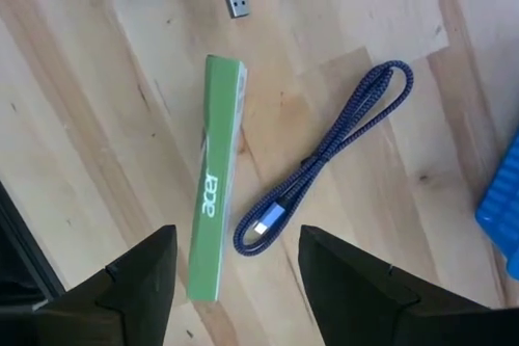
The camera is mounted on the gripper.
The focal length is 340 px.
fingers to the green Acer box at pixel column 218, row 224 forward along the gripper's axis: 4 cm
